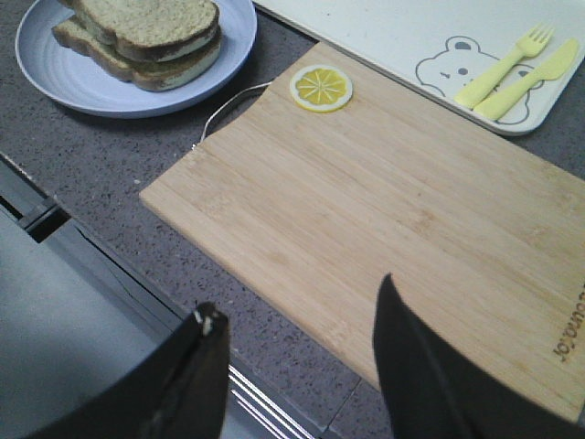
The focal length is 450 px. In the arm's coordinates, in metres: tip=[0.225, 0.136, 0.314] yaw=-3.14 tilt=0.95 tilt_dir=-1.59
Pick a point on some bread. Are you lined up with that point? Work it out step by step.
Bread: at (157, 31)
Going straight down, the gripper lands at: (293, 433)
Gap right in the image ≈ -0.116 m
Gap up in the image ≈ 0.311 m
Image right, in the arm's axes = (cos(yaw), sin(yaw)) = (cos(-3.14), sin(-3.14)) = (-1.000, -0.002)
Image up, in the arm's axes = (-sin(yaw), cos(yaw)) = (0.002, -1.000)
Move = gap right × image right + gap up × image up = -0.116 × (-1.000, -0.002) + 0.311 × (0.002, -1.000) = (0.117, -0.311) m
New position = tip + move = (0.225, 0.136) + (0.117, -0.311) = (0.342, -0.175) m
Length of the move = √(0.117² + (-0.311)²) = 0.332 m
Lined up (within 0.02 m)? 0.332 ≥ 0.02, so no
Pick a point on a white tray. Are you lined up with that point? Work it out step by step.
White tray: at (405, 38)
Going straight down, the gripper lands at: (293, 433)
Gap right in the image ≈ 0.122 m
Gap up in the image ≈ 0.374 m
Image right, in the arm's axes = (cos(yaw), sin(yaw)) = (cos(-3.14), sin(-3.14)) = (-1.000, -0.002)
Image up, in the arm's axes = (-sin(yaw), cos(yaw)) = (0.002, -1.000)
Move = gap right × image right + gap up × image up = 0.122 × (-1.000, -0.002) + 0.374 × (0.002, -1.000) = (-0.121, -0.374) m
New position = tip + move = (0.225, 0.136) + (-0.121, -0.374) = (0.104, -0.238) m
Length of the move = √((-0.121)² + (-0.374)²) = 0.393 m
Lined up (within 0.02 m)? 0.393 ≥ 0.02, so no
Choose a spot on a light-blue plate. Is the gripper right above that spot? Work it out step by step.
Light-blue plate: at (66, 75)
Going straight down, the gripper lands at: (293, 433)
Gap right in the image ≈ -0.216 m
Gap up in the image ≈ 0.312 m
Image right, in the arm's axes = (cos(yaw), sin(yaw)) = (cos(-3.14), sin(-3.14)) = (-1.000, -0.002)
Image up, in the arm's axes = (-sin(yaw), cos(yaw)) = (0.002, -1.000)
Move = gap right × image right + gap up × image up = -0.216 × (-1.000, -0.002) + 0.312 × (0.002, -1.000) = (0.217, -0.312) m
New position = tip + move = (0.225, 0.136) + (0.217, -0.312) = (0.442, -0.176) m
Length of the move = √(0.217² + (-0.312)²) = 0.380 m
Lined up (within 0.02 m)? 0.380 ≥ 0.02, so no
